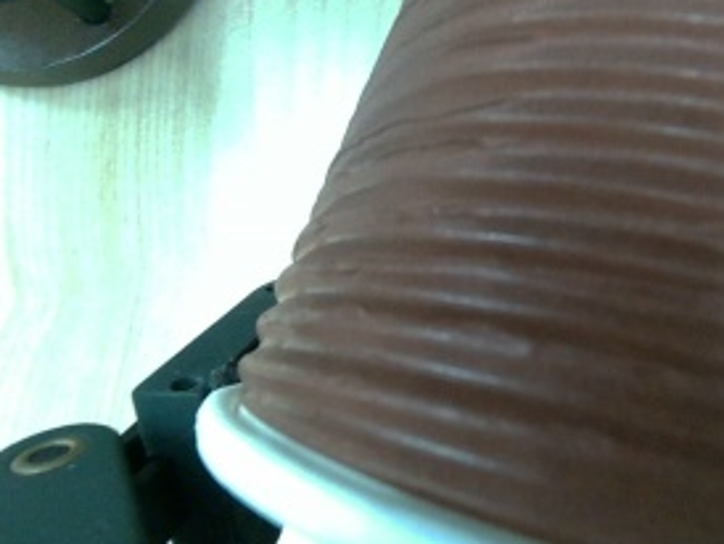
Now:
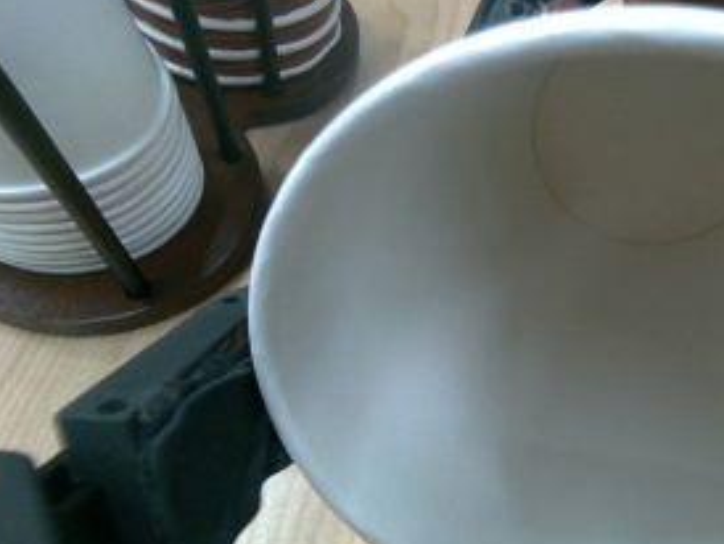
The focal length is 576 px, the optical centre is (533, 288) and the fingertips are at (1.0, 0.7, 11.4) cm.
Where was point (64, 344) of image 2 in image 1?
[51, 96]
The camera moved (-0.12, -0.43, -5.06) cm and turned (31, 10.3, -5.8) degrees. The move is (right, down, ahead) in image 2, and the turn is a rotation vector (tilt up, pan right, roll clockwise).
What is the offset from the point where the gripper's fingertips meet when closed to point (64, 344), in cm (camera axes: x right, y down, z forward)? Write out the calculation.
In image 1: (51, 96)
Lens distortion: small
With the camera's turn undone = (51, 96) rotated by (-31, -10.3, 5.8) degrees = (-110, 351)
Parallax in x = -110 − 64 = -174 px
Pixels from centre = -110 − 533 = -643 px
Depth = (focal length × move right − pixels from centre × move ahead) / parallax = (576 × (-0.12) − (-643) × (-5.06)) / (-174) = (-69.12 − 3253.58) / (-174) = -3322.7 / (-174) = 19.1 cm
Right of the camera ≈ -15.8 cm
Down from the camera ≈ 1.9 cm
Offset = (right, down, depth) − fingertips = (-15.8, 1.9, 19.1) − (1.0, 0.7, 11.4) = (-16.8, 1.2, 7.7) cm
Would closing now pinch that exact spot? no
